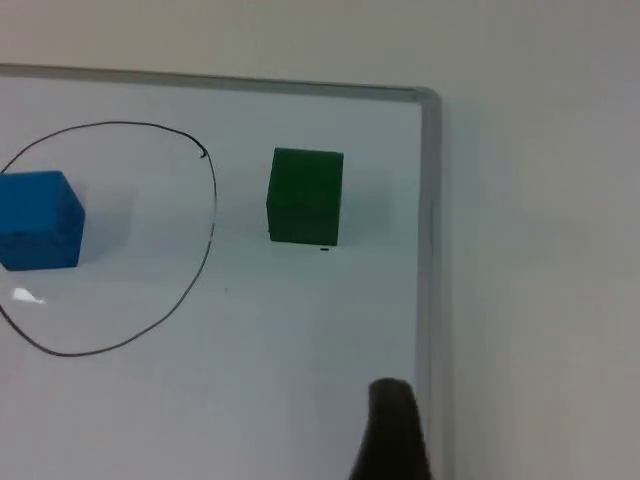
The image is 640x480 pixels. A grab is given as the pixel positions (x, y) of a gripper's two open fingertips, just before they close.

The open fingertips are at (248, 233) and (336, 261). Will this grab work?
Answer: No

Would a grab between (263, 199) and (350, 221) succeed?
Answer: Yes

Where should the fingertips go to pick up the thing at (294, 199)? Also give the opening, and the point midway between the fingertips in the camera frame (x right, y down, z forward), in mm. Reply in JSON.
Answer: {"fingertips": [[258, 197], [355, 205]], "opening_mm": 72, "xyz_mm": [-9, -41, 447]}

